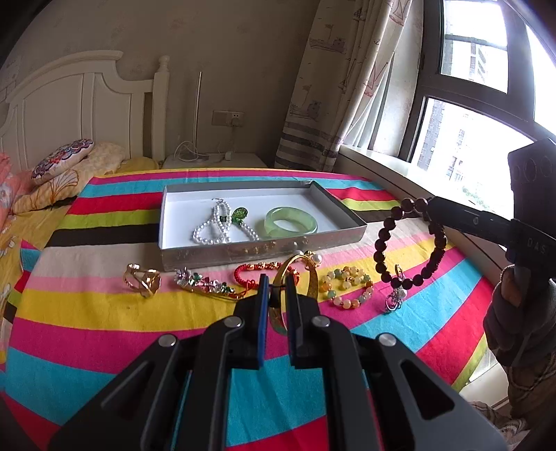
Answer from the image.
<question>What's the z-distance of the point at <288, 49> from the camera? A rough figure will do.</question>
<answer>36 inches</answer>
<question>Looking at this photo, would you say the point at <132, 246> is nearer to the camera than the point at <358, 167>?</question>
<answer>yes</answer>
<question>Determine whether the point at <272, 149> is located at a distance greater than 26 inches from the camera.</question>
<answer>yes</answer>
<question>What distance separates the point at <123, 92> from the camera? A rough figure will do.</question>
<answer>28 inches</answer>
<question>Estimate the camera's range to the point at <422, 125>. A rough figure will do.</question>
<answer>32 inches</answer>
